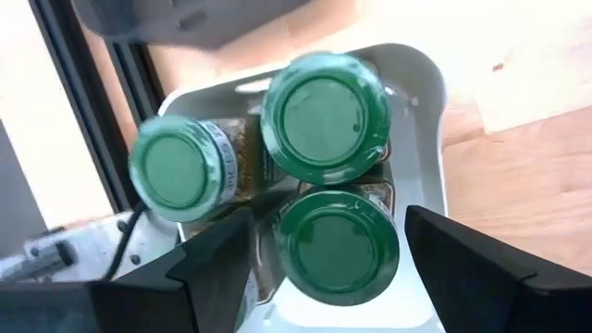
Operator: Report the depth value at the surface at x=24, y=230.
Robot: about 298 mm
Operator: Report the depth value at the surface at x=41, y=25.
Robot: about 233 mm
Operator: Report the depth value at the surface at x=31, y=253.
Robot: about 267 mm
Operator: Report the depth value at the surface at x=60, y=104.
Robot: about 255 mm
